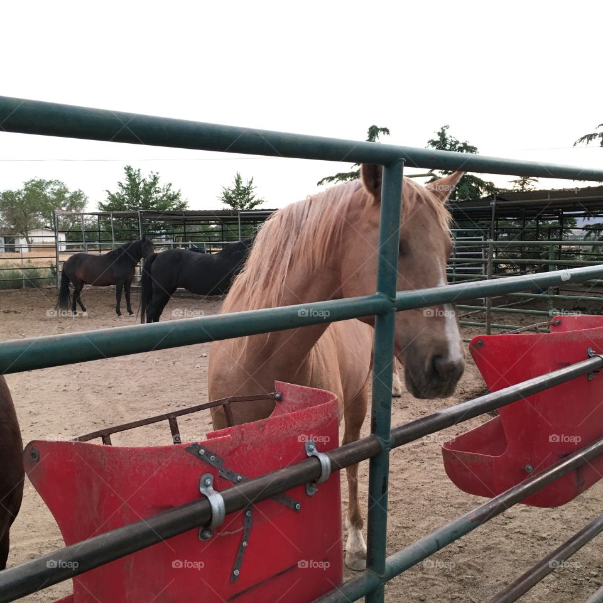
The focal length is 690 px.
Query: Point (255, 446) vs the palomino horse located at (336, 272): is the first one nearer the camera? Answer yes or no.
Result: Yes
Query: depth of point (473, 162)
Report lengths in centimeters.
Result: 229.6
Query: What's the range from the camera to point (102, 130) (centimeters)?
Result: 177.0
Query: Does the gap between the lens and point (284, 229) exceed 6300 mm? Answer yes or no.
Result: No
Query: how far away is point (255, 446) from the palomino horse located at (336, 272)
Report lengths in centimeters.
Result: 109.9
